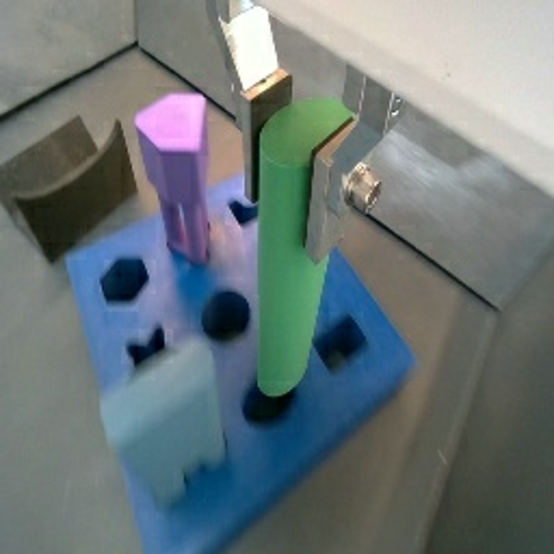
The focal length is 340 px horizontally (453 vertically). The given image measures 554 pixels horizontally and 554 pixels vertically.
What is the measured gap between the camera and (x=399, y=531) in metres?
0.269

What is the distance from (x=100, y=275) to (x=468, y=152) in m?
0.401

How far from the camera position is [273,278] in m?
0.161

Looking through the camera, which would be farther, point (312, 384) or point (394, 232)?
point (394, 232)

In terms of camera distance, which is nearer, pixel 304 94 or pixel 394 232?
pixel 394 232

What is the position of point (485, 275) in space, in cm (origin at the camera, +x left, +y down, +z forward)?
(-24.0, -0.3, 37.4)

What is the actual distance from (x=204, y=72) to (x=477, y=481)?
518mm

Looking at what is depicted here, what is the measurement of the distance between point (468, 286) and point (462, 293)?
0.012 m

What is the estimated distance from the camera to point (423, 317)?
363mm

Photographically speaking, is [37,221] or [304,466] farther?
[37,221]

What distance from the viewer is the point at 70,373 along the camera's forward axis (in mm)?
316

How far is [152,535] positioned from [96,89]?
1.661 feet

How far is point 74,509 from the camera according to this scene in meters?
0.265

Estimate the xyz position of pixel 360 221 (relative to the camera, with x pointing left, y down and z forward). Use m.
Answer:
(-0.112, -0.054, 0.423)

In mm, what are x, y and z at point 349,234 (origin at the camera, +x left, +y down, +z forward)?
(-96, -41, 412)

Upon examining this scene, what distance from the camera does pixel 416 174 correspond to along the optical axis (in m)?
0.403

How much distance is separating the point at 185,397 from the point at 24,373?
247 millimetres

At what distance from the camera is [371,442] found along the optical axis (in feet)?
0.984

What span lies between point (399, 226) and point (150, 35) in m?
0.478

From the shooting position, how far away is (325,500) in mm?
276

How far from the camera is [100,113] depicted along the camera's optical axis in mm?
499

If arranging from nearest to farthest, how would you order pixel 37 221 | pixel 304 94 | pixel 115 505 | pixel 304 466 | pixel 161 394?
1. pixel 161 394
2. pixel 304 466
3. pixel 115 505
4. pixel 37 221
5. pixel 304 94

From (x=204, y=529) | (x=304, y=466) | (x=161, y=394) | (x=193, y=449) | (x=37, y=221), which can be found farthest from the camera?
(x=37, y=221)
